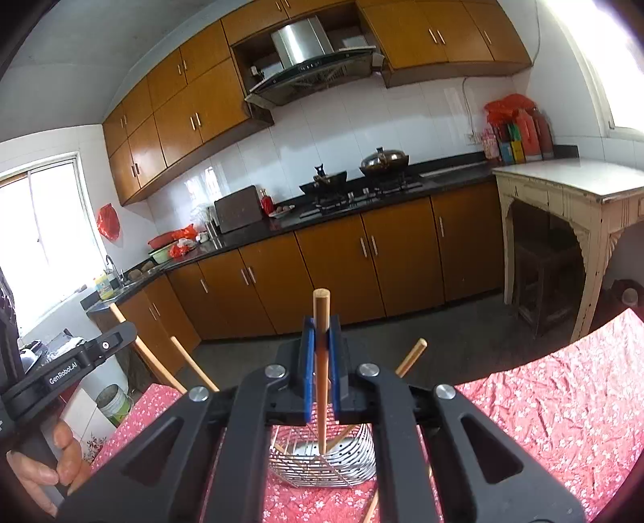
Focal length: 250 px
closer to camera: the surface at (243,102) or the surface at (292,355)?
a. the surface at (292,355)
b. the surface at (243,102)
a.
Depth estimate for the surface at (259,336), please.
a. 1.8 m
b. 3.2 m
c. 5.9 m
a.
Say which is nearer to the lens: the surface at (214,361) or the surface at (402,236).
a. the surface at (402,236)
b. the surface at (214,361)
a.
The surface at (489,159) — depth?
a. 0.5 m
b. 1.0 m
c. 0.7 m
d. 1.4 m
d.
